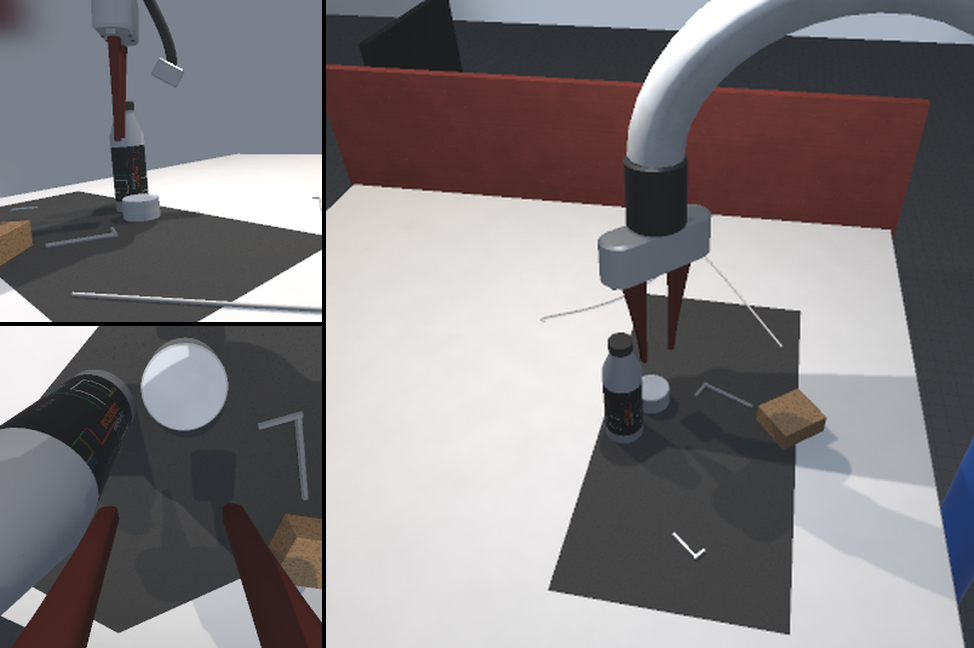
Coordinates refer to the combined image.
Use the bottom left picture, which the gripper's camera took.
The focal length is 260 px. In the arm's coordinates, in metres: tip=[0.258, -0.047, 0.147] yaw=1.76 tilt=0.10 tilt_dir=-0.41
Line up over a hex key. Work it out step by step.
Hex key: at (299, 445)
Spot straight below the gripper: (175, 425)
Error right in the image ≈ 0.088 m
Error up in the image ≈ -0.025 m
Image right, in the arm's axes = (cos(yaw), sin(yaw)) = (cos(1.76), sin(1.76)) = (-0.188, 0.982)
Image up, in the arm's axes = (-sin(yaw), cos(yaw)) = (-0.982, -0.188)
Move = error right · image right + error up · image up = 0.088 · (-0.188, 0.982) + (-0.025) · (-0.982, -0.188) = (0.008, 0.091) m
New position = tip + move = (0.258, -0.047) + (0.008, 0.091) = (0.266, 0.044) m
Distance to move = √(0.008² + 0.091²) = 0.091 m
Already lined up (within 0.02 m)? 0.091 ≥ 0.02, so no
